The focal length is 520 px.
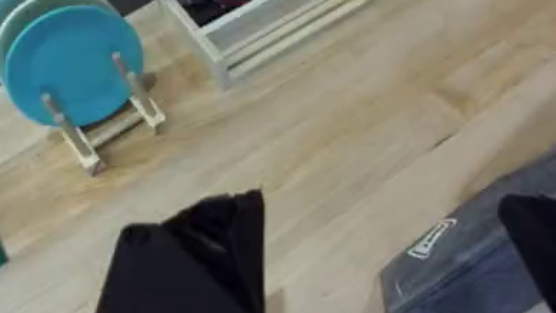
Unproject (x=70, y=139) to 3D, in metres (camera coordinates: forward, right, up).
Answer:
(0.435, -0.175, 0.014)

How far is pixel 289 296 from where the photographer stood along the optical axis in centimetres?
39.6

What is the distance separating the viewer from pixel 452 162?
443 mm

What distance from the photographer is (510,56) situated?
1.621ft

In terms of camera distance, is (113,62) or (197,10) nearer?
(113,62)

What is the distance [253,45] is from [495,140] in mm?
235

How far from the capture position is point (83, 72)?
0.44 m

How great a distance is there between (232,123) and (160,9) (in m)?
0.17

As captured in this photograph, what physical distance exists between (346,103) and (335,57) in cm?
5.5

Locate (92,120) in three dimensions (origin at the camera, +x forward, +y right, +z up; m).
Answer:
(0.472, -0.170, 0.033)

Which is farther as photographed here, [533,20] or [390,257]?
[533,20]

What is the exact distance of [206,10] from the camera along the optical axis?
0.51m

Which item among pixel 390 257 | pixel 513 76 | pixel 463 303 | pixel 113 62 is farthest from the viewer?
pixel 513 76

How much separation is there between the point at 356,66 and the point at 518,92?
14.6 cm

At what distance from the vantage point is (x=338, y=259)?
40.8 centimetres

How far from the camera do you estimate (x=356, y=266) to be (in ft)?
1.33

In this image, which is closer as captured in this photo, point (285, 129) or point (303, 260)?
point (303, 260)

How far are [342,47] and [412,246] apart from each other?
8.58 inches

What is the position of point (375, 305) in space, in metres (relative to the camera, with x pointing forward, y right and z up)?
(0.389, 0.073, -0.111)

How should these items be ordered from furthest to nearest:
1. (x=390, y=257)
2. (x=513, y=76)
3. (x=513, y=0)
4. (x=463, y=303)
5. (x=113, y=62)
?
1. (x=513, y=0)
2. (x=513, y=76)
3. (x=113, y=62)
4. (x=390, y=257)
5. (x=463, y=303)

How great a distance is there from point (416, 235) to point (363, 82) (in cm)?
15.5

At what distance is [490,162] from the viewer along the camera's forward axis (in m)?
0.44

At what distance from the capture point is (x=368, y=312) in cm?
38.7
